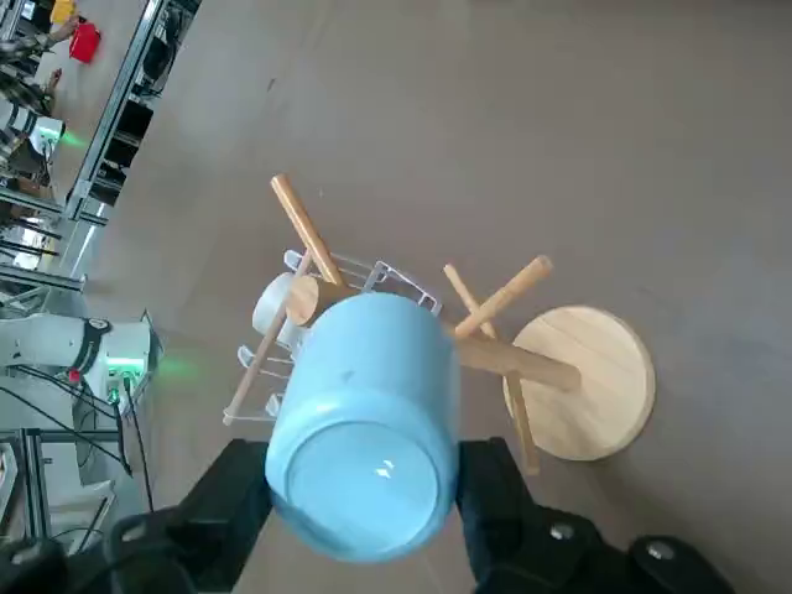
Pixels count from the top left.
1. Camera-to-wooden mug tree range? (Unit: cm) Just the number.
46.1
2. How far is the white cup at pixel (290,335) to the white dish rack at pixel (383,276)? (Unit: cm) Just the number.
17.0
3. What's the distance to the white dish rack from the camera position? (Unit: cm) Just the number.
67.9
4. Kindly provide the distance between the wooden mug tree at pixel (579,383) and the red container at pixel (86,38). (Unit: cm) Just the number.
308.0
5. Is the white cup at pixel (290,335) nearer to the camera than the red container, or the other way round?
white cup
